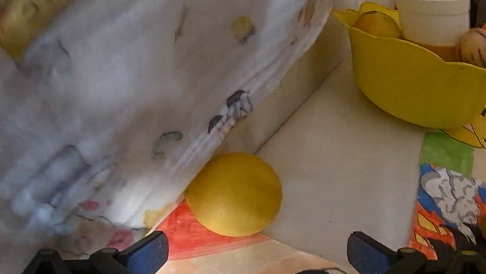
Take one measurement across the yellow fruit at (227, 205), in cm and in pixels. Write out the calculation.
Real span ≈ 5.5 cm
Opposite edges: (208, 229), (265, 162)
Span in the image = √((265 − 208)² + (229 − 162)²) = 88 px
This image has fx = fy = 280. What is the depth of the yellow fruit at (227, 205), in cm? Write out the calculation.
Depth = focal length × real span / span in the image = 280 × 5.5 / 88 = 17.5 cm
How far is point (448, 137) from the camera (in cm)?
25.2
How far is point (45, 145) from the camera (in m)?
0.061
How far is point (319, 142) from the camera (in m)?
0.255
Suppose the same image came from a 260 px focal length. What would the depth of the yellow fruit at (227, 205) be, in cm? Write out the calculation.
Depth = focal length × real span / span in the image = 260 × 5.5 / 88 = 16.2 cm
